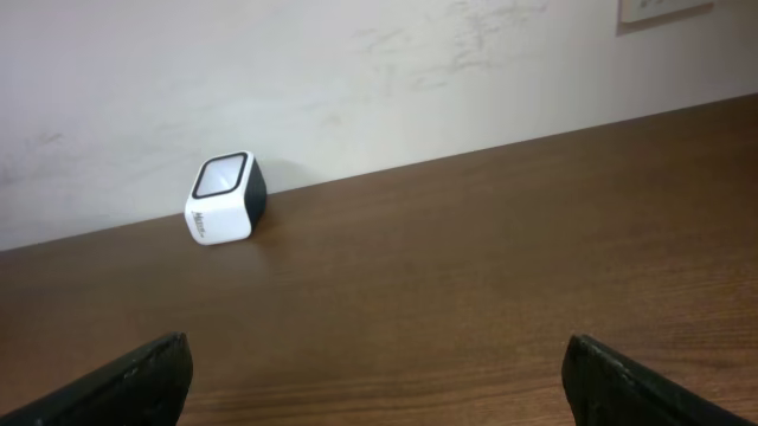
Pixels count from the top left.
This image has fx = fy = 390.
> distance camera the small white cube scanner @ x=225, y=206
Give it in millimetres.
511 millimetres
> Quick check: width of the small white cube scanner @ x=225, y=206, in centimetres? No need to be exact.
12 centimetres
